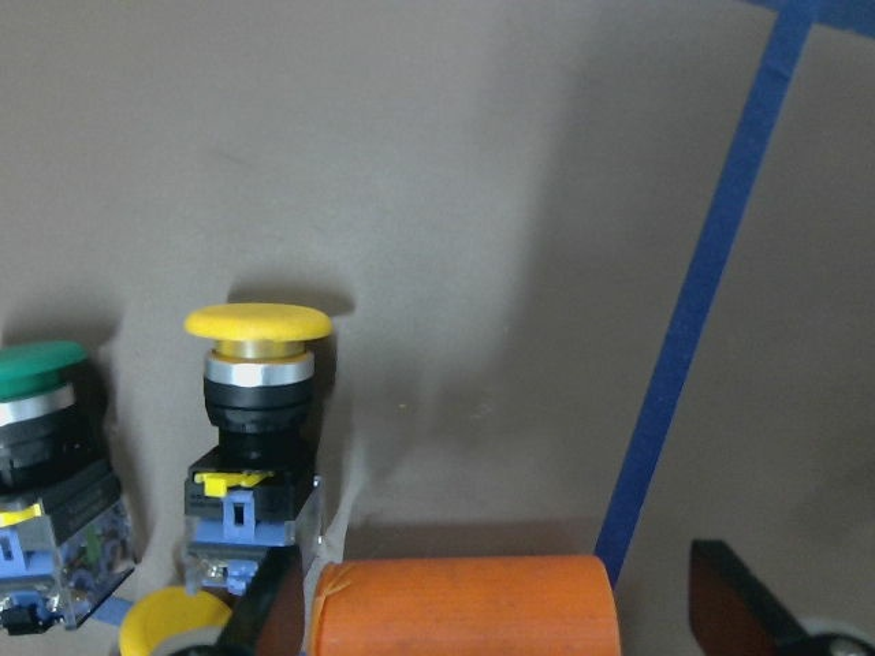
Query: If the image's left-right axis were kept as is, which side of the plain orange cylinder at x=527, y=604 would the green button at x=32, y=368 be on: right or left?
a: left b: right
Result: a: left
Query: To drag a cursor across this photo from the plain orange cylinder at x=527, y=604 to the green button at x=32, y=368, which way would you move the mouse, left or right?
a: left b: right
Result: a: left
